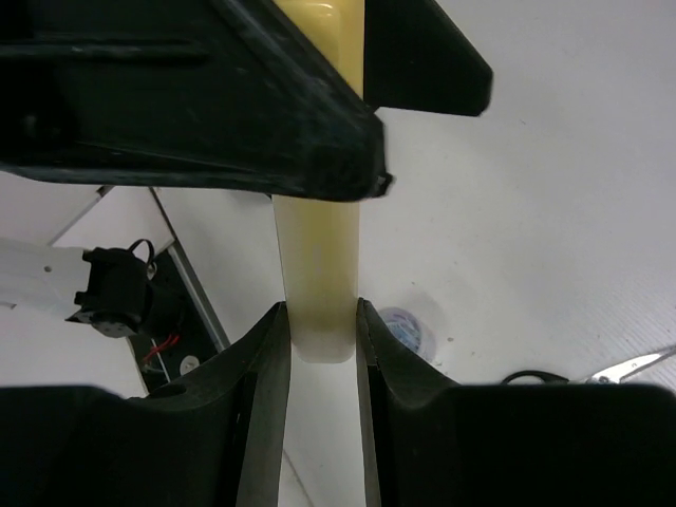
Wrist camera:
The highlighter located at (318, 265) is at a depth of 4.7 inches.
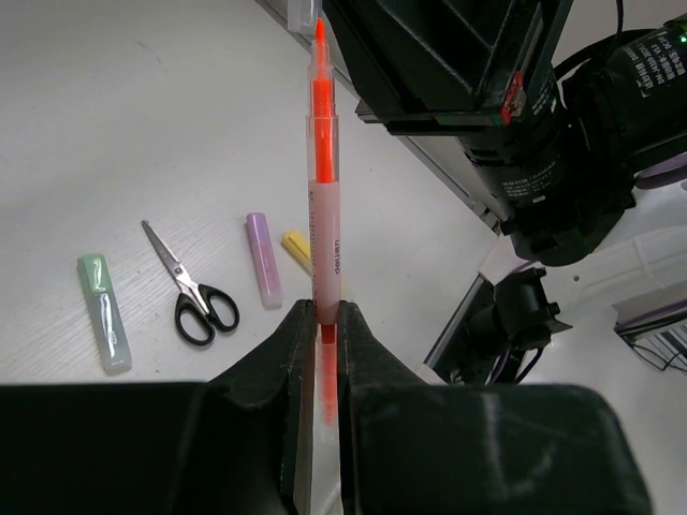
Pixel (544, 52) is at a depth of 6.4 inches.
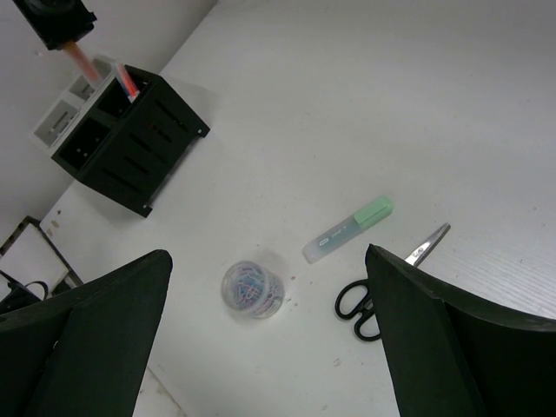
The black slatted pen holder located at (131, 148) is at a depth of 19.5 inches.
